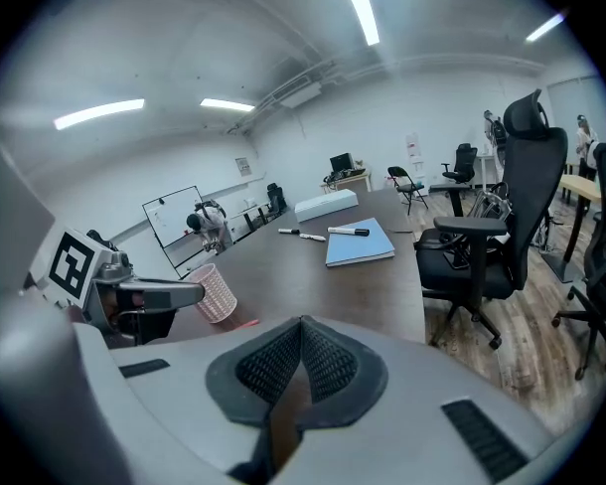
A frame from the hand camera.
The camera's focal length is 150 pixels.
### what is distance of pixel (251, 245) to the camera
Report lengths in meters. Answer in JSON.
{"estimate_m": 0.684}

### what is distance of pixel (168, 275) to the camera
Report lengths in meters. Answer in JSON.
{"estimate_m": 2.380}

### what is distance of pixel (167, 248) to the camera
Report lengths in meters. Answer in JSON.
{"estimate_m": 2.390}

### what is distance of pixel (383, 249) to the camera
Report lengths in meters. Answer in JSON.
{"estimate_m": 0.301}

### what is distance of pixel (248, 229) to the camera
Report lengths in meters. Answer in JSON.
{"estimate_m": 3.982}

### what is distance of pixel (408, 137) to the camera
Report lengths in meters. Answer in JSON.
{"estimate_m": 2.386}

